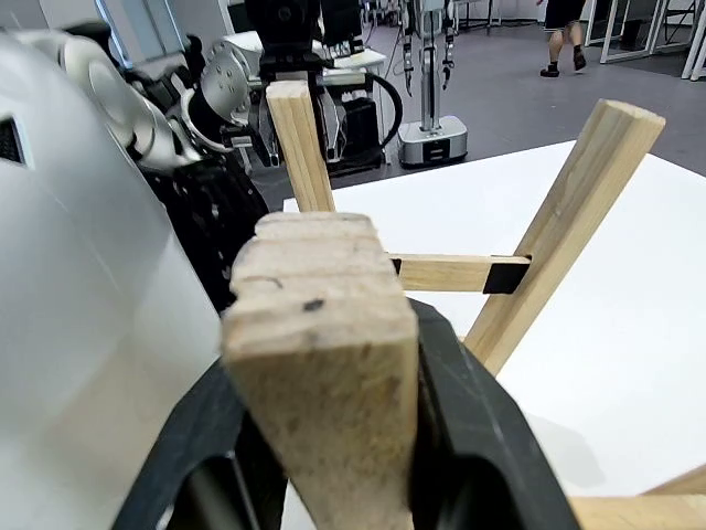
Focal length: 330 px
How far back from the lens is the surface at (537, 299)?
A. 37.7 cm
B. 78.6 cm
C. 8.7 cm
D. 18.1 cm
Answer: D
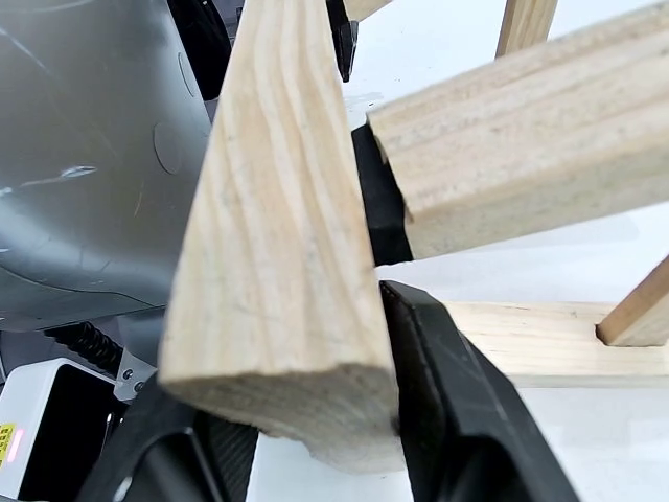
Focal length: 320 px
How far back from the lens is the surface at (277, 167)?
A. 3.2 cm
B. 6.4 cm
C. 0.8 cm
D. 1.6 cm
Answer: B
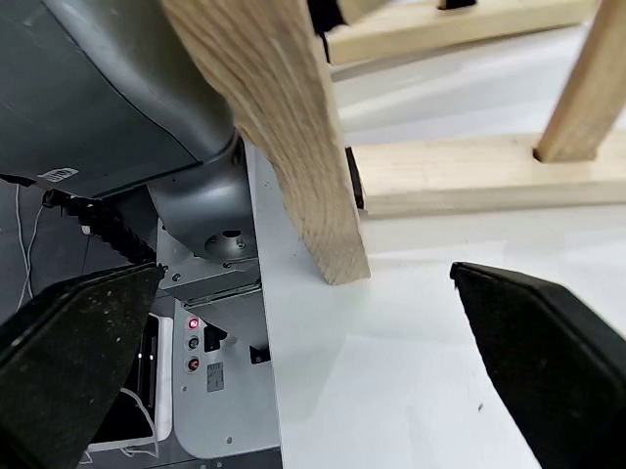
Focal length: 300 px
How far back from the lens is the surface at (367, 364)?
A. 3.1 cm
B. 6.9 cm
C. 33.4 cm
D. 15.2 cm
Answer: D
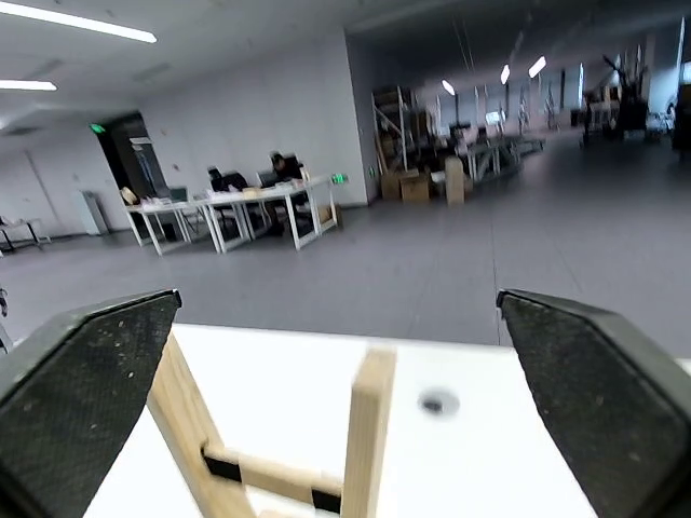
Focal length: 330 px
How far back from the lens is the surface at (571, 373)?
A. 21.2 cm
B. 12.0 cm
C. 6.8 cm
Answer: C
